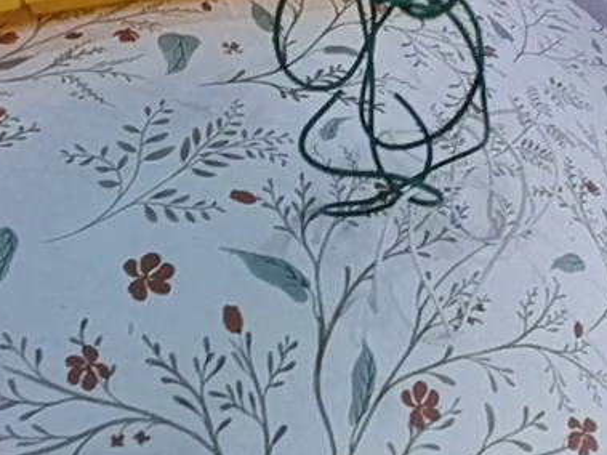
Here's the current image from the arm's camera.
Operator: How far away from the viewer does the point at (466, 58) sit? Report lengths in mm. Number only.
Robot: 320
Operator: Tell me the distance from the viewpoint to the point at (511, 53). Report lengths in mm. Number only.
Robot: 351
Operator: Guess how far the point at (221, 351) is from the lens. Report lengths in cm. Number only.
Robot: 15.6
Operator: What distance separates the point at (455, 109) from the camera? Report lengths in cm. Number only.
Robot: 27.7
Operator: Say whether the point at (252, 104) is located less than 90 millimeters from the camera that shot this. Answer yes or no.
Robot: no
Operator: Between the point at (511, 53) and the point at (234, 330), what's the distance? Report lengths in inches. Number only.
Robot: 11.6
